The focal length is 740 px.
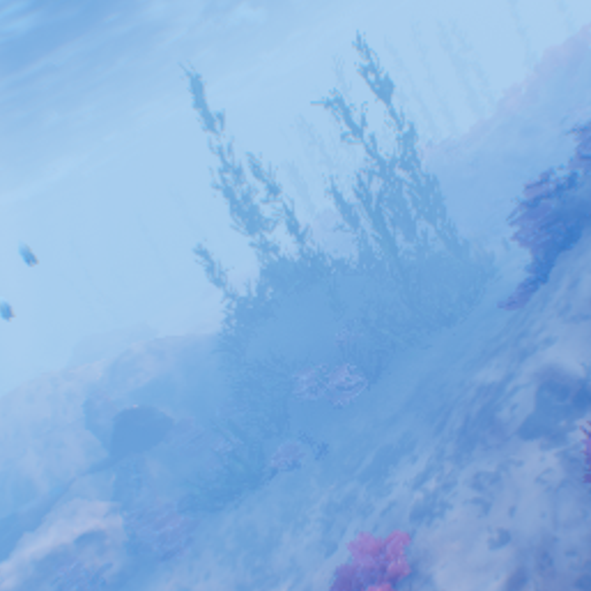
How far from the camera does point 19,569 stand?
1853 centimetres

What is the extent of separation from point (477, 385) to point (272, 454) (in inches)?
276

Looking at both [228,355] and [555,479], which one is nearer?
[555,479]

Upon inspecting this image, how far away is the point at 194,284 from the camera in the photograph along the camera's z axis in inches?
2410

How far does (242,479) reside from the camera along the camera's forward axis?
751 inches

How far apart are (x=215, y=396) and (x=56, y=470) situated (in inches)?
200

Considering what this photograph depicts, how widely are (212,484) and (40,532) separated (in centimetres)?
464

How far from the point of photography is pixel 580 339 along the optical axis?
37.5 feet

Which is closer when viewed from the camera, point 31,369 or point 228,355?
point 228,355

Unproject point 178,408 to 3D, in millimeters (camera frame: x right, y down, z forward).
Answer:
(-3623, 3746, 23377)

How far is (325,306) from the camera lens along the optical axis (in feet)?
71.1

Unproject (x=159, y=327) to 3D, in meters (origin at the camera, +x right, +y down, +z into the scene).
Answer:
(-8.52, 2.48, 48.27)

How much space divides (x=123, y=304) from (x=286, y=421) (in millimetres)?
60653

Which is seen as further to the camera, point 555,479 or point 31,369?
point 31,369

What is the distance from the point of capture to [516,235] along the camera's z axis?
46.9 ft

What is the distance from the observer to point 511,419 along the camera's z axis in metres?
11.7

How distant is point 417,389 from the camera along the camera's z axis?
56.2ft

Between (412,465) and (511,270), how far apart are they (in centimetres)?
851

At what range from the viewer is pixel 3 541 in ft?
68.5

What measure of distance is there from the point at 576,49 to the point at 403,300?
12.2 m

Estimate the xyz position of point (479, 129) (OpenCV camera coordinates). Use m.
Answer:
(7.81, -6.64, 31.24)

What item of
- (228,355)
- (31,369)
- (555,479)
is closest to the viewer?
(555,479)

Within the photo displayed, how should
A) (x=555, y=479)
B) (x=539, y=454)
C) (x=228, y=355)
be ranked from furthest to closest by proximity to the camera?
1. (x=228, y=355)
2. (x=539, y=454)
3. (x=555, y=479)
